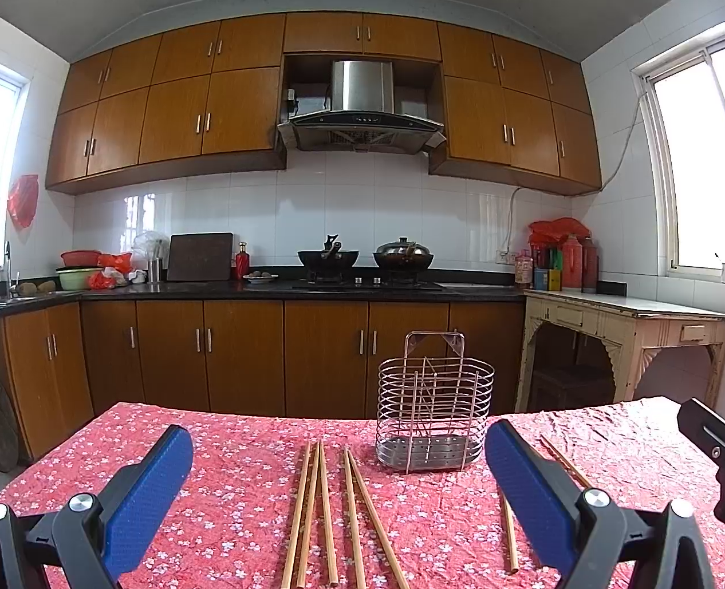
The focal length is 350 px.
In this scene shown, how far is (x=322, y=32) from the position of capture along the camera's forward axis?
5.353 ft

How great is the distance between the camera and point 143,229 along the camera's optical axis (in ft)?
6.53

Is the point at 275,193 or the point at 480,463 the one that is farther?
the point at 275,193

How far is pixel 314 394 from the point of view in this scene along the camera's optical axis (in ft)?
5.21

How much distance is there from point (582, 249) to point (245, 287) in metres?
1.93

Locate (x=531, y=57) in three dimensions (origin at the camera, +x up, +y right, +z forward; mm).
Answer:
(1590, 1137, 1753)

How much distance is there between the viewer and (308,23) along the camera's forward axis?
5.305 ft

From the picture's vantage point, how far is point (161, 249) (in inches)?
77.13

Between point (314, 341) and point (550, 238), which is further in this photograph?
point (550, 238)

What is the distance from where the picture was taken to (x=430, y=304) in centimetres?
160.2

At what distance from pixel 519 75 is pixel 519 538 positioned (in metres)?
2.36

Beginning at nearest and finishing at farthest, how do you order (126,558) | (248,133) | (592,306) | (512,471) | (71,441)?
(126,558) → (512,471) → (71,441) → (592,306) → (248,133)

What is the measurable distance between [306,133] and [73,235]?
6.107 ft

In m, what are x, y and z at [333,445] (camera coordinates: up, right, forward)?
(-0.216, -0.041, 0.472)

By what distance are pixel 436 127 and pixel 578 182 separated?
100.7 centimetres

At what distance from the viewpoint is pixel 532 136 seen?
5.877ft

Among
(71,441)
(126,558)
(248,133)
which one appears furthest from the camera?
(248,133)

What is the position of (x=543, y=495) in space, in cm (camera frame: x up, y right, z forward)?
(-5.0, 4.8, 7.1)

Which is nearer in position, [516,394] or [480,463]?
[480,463]

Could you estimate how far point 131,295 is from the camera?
1463 mm

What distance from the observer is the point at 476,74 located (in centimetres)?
173.2

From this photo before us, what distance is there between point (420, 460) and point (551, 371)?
1.27 meters

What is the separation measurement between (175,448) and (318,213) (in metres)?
2.08
